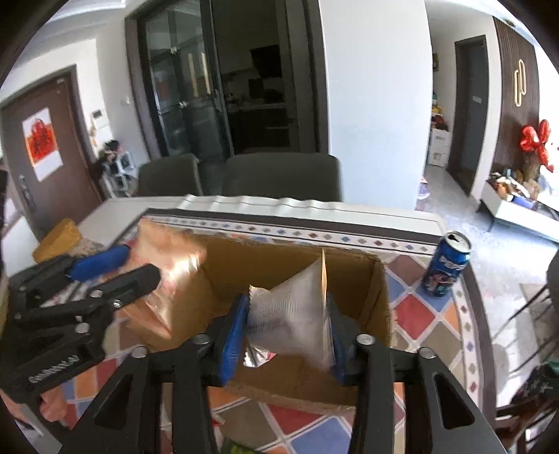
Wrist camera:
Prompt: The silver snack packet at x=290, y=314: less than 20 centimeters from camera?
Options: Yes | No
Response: Yes

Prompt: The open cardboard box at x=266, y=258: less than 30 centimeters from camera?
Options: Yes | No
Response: Yes

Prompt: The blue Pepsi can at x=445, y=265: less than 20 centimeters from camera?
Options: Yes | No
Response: No

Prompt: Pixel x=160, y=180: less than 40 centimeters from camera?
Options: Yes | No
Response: No

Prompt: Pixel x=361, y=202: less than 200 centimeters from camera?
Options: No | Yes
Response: Yes

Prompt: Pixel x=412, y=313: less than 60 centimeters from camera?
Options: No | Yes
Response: Yes

